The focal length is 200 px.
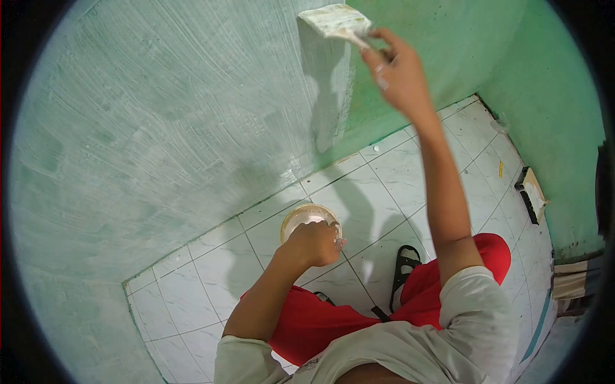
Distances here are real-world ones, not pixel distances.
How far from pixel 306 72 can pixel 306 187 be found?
20.26 inches

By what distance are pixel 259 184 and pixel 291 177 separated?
5.40 inches

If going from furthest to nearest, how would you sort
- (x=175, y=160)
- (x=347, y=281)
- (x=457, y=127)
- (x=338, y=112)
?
1. (x=457, y=127)
2. (x=347, y=281)
3. (x=338, y=112)
4. (x=175, y=160)

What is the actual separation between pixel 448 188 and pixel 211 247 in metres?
0.844

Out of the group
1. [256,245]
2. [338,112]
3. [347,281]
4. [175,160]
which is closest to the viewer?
[175,160]

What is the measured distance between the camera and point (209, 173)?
464 mm

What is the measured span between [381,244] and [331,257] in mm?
473

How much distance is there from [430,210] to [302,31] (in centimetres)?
37.5

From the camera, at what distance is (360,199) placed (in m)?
0.780

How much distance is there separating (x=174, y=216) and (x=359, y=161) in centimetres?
75.6

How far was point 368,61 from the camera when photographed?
0.199m

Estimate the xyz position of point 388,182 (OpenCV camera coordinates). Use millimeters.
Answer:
(326, -39, 800)

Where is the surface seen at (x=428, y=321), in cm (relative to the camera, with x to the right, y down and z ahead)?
(25.1, 28.0, 29.7)

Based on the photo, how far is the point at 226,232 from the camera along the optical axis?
0.762 meters

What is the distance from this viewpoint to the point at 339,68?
1.241 ft

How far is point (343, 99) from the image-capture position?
0.485 metres

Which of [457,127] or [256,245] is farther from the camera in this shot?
[457,127]

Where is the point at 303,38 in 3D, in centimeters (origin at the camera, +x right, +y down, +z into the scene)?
(-1.4, -26.9, 27.1)

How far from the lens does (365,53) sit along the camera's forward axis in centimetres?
20.5

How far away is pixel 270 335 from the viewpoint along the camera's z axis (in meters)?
0.282

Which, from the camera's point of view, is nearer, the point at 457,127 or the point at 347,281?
the point at 347,281

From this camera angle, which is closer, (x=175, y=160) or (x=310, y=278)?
(x=175, y=160)

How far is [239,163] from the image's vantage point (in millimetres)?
506
